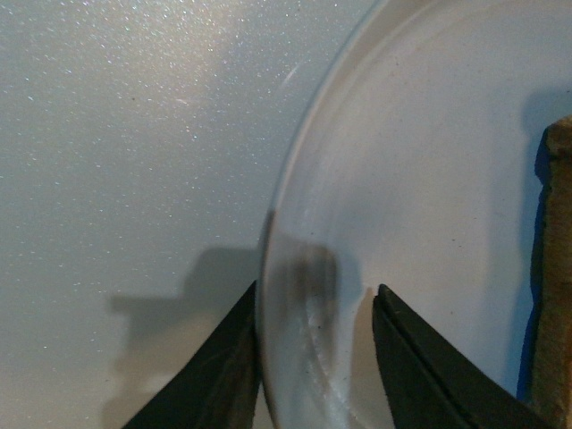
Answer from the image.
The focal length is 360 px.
Of the point at (x=437, y=145) and the point at (x=419, y=330), which sits deeper in the scene? -> point at (x=437, y=145)
How far back from the lens is the point at (x=467, y=33)? (Unit: centimetres) Leave out the unit. -> 10.1
The point at (x=437, y=145) is how far from the point at (x=372, y=96)? (Unit: centimetres) Leave out the unit. -> 2.5
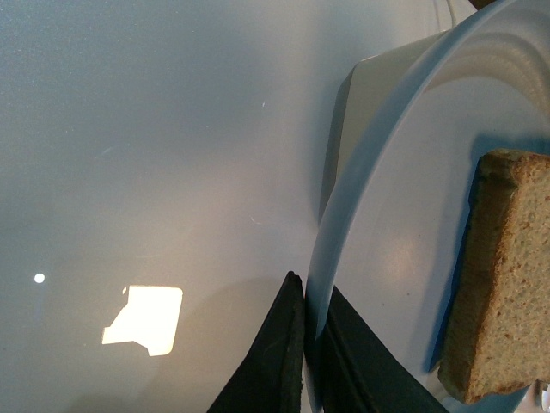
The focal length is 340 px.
Of the point at (x=313, y=267) and the point at (x=399, y=179), which sits deeper in the scene? -> point at (x=399, y=179)
How far back from the lens is the point at (x=127, y=358)? (Unit: centimetres) Leave out the unit. -> 30.4
The point at (x=127, y=358) is how far from the point at (x=528, y=235)? (Unit: centimetres) Leave out the unit. -> 31.2
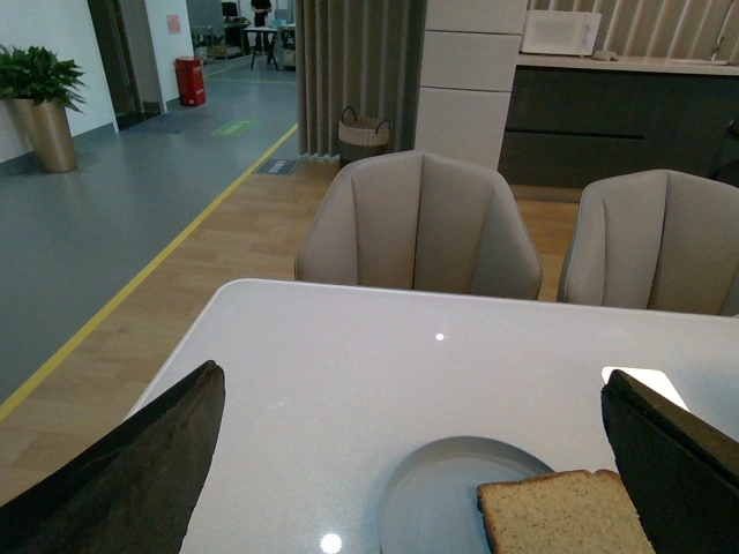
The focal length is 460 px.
Of the point at (x=393, y=501) and the point at (x=395, y=264), which sits deeper in the scene? -> point at (x=395, y=264)
How far back from the lens is the point at (x=61, y=506)? (Unit: centimetres) Leave out the unit. -> 6.0
The point at (x=689, y=274) is how far from the point at (x=61, y=506)? (Unit: centimetres) Leave out the unit. -> 109.2
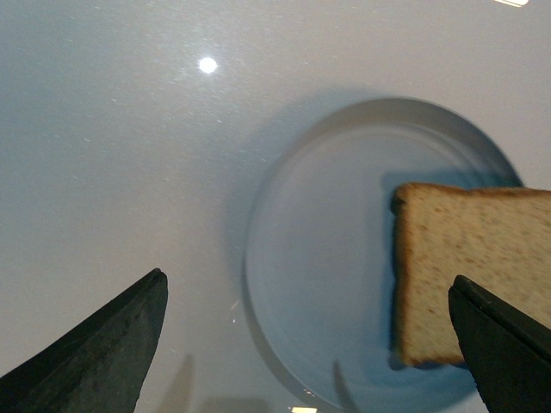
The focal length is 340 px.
Of the point at (x=463, y=169) and the point at (x=65, y=280), which sits deeper in the scene? -> point at (x=463, y=169)
How far back from the lens is the point at (x=54, y=142)? (Unit: centimetres) Leave out the unit. -> 20.9
The point at (x=102, y=376) is how far from the point at (x=65, y=280)? (Unit: centimetres) Leave out the unit. -> 16.1
